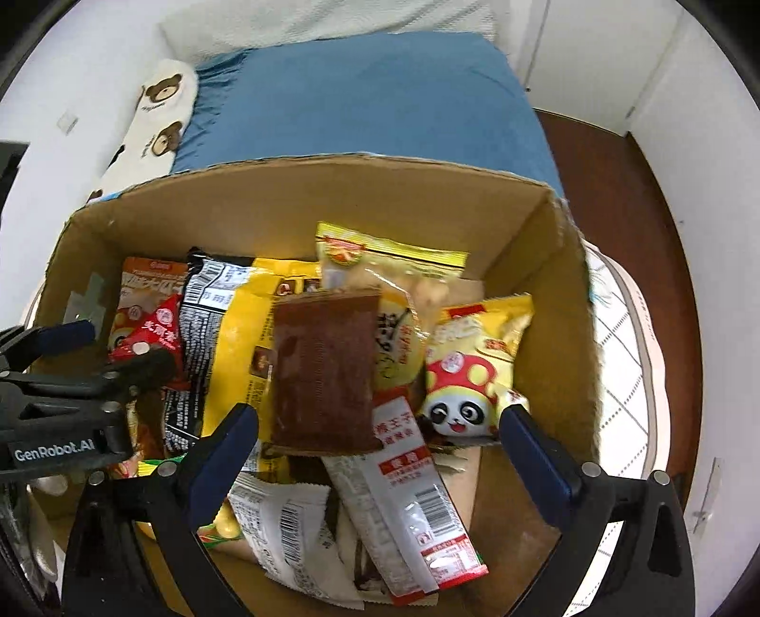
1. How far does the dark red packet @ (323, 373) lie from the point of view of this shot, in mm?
142 mm.
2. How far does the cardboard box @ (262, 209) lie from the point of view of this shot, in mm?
140 mm.
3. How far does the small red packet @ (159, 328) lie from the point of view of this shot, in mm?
146 mm.
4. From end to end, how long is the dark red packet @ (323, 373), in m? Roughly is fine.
0.09 m.
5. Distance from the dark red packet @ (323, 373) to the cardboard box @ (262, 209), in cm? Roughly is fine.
9 cm.
